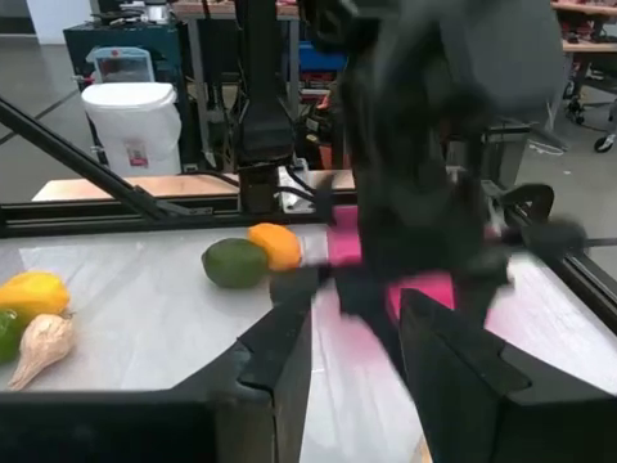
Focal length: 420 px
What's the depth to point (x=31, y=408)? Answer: Roughly 34 millimeters.
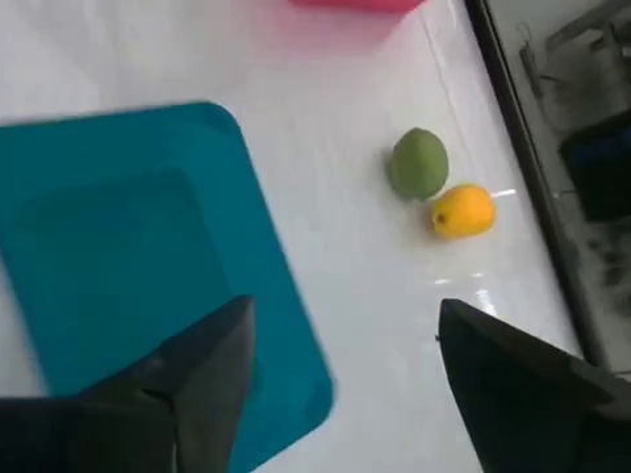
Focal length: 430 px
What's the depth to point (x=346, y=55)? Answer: Roughly 393 millimeters.
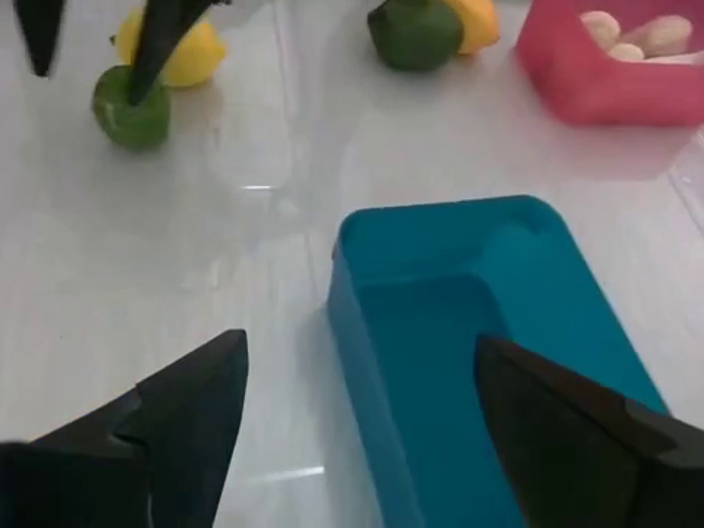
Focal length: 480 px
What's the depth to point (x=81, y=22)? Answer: Roughly 351 millimeters.
